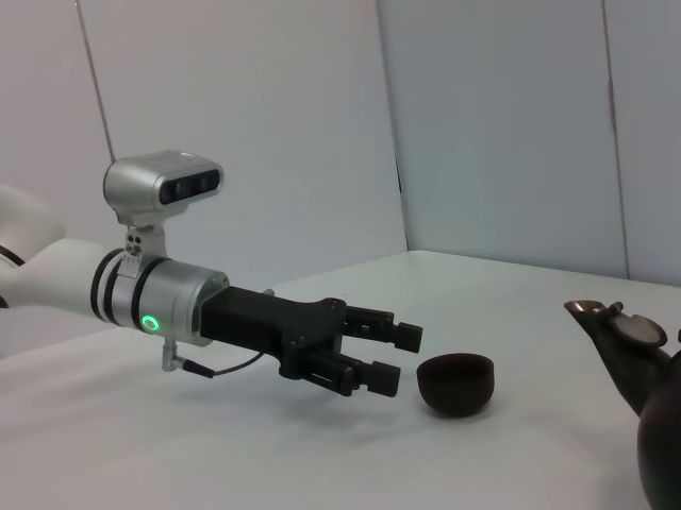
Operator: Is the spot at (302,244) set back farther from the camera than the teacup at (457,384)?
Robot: Yes
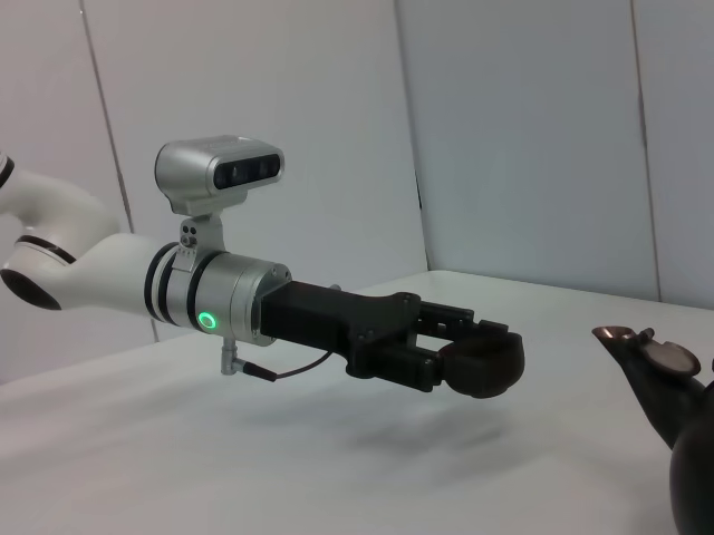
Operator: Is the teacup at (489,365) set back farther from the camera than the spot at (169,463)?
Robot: No
